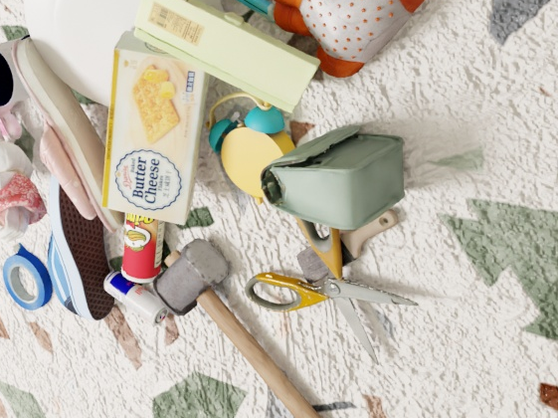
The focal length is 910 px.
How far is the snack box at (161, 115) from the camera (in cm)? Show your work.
Edge pixels: (159, 50), (138, 216)
Physical size across the line of sight: about 18.9 cm
Apparent size = sqrt((159 - 138)^2 + (216 - 50)^2) = 167 px
Distance from the camera = focal length * physical size / apparent size = 910 * 18.9 / 167 = 103.0 cm
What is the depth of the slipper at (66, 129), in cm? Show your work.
Edge pixels: (18, 40), (121, 224)
Physical size across the line of sight: about 26.2 cm
Apparent size = sqrt((121 - 18)^2 + (224 - 40)^2) = 211 px
Distance from the camera = focal length * physical size / apparent size = 910 * 26.2 / 211 = 113.0 cm
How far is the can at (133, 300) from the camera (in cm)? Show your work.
Edge pixels: (105, 277), (166, 316)
Physical size across the line of sight: about 9.8 cm
Apparent size = sqrt((166 - 105)^2 + (316 - 277)^2) = 72 px
Distance from the camera = focal length * physical size / apparent size = 910 * 9.8 / 72 = 123.9 cm
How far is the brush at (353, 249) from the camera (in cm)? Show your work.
Edge pixels: (299, 266), (398, 220)
Physical size across the line of sight: about 11.8 cm
Apparent size = sqrt((398 - 299)^2 + (266 - 220)^2) = 109 px
Distance from the camera = focal length * physical size / apparent size = 910 * 11.8 / 109 = 98.5 cm
